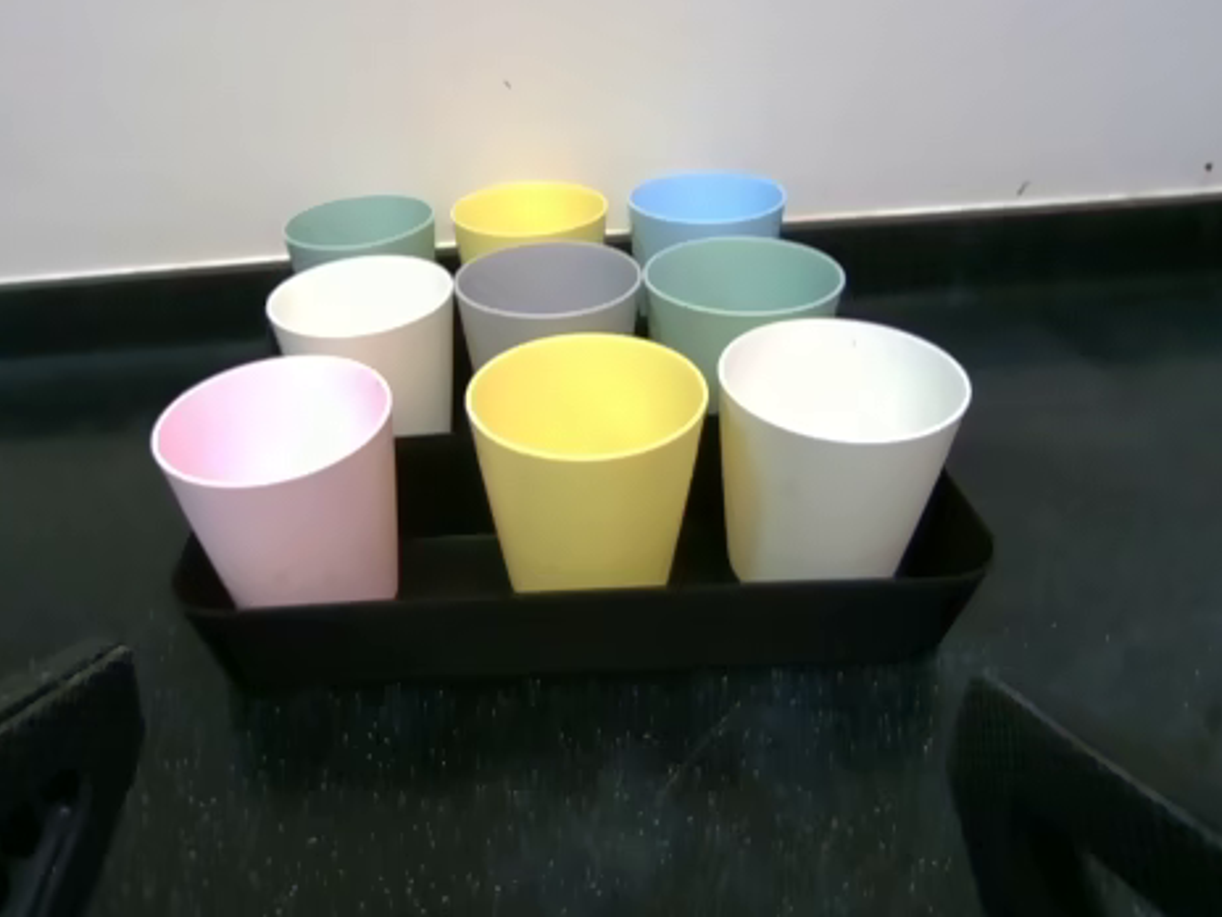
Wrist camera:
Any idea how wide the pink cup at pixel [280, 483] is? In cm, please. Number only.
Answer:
7.1
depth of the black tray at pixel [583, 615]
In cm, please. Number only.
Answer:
28.0
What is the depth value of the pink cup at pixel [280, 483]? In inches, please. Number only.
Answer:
10.1
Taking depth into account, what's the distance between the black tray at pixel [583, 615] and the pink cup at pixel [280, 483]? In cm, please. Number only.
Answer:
10.6
